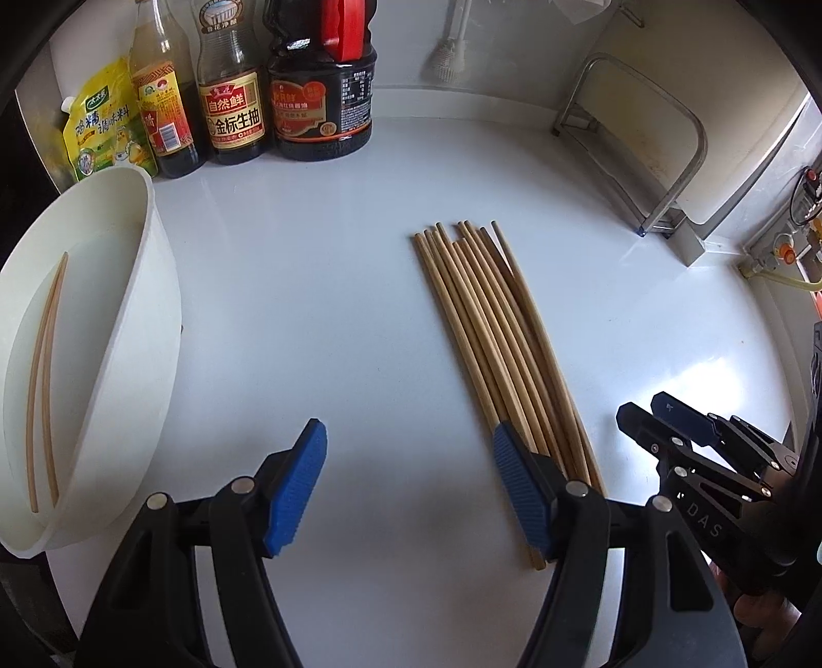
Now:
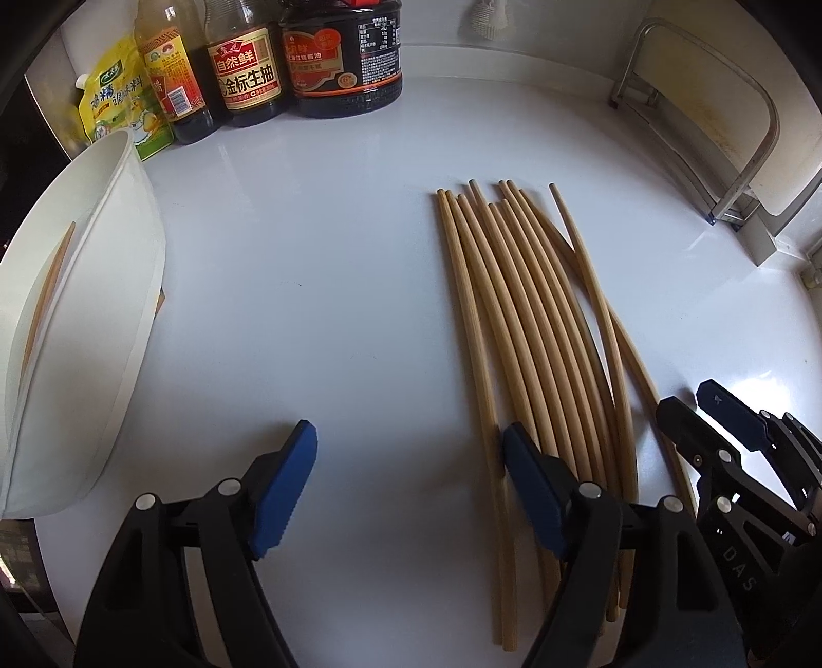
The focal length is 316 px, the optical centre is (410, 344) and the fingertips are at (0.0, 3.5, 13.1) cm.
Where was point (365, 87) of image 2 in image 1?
[342, 134]
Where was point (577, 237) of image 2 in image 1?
[515, 266]
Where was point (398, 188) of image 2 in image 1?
[380, 230]
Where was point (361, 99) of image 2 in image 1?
[339, 145]
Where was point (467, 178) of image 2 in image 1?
[434, 221]
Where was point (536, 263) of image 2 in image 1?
[492, 291]
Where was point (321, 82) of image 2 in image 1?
[305, 129]
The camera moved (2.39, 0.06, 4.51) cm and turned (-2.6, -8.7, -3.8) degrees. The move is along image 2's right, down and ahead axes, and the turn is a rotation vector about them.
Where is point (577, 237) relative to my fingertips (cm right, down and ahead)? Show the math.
Same point in image 1: (515, 266)
Lens distortion: too large to triangulate
Depth by eye ~ 15.0 cm
Right of the camera ~ 9.3 cm
Down from the camera ~ -5.9 cm
From the fingertips = (right, down, depth) - fingertips = (9.3, -5.9, 15.0) - (0.0, 3.5, 13.1) = (9.3, -9.4, 1.9) cm
Between the fingers? no
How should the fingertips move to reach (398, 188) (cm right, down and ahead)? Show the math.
Same point in image 1: (380, 230)
Lens distortion: small
Corrected for the turn = (380, 230) rotated by (2.6, 8.7, 3.8) degrees = (436, 213)
Shift in x = 436 - 398 = 38 px
Pixels from centre = 436 - 410 = 26 px
Depth = (focal length * move right - pixels from centre * move ahead) / shift = (316 * 2.39 - 26 * 4.51) / 38 = (755.24 - 117.26) / 38 = 637.98 / 38 = 16.8 cm
Right of the camera ~ -0.7 cm
Down from the camera ~ -9.1 cm
From the fingertips = (right, down, depth) - fingertips = (-0.7, -9.1, 16.8) - (0.0, 3.5, 13.1) = (-0.7, -12.6, 3.7) cm
Between the fingers? no
